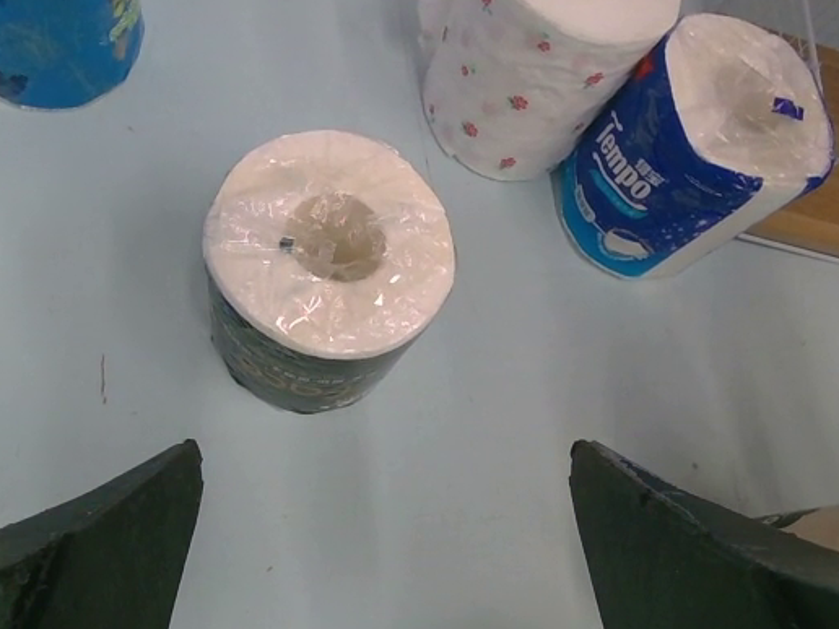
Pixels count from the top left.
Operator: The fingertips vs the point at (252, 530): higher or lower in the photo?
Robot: Higher
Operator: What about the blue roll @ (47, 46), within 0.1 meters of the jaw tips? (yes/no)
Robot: No
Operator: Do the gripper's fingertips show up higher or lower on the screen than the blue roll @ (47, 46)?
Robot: Lower
